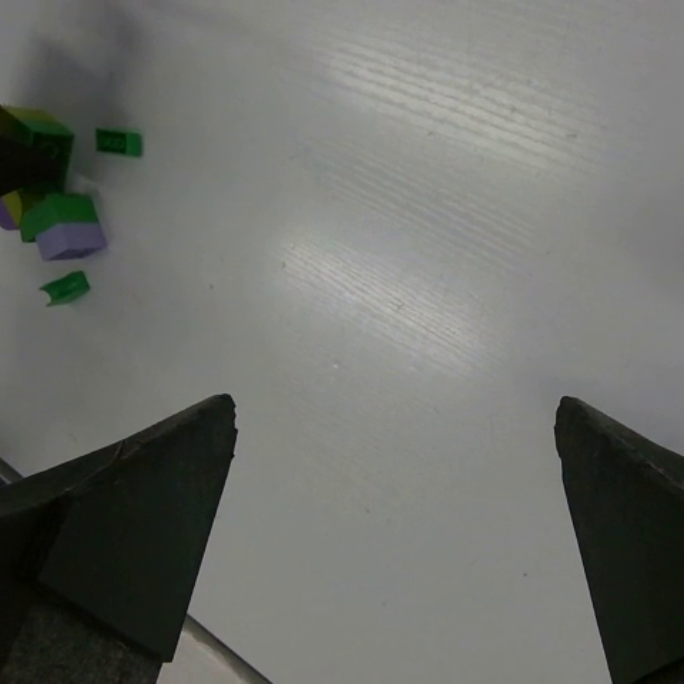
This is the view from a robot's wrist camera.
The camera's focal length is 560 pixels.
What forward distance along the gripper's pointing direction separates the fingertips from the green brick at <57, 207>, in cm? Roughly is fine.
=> roughly 24 cm
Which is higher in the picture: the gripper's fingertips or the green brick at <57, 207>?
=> the green brick at <57, 207>
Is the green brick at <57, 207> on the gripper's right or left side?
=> left
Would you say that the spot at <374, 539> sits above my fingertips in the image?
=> no
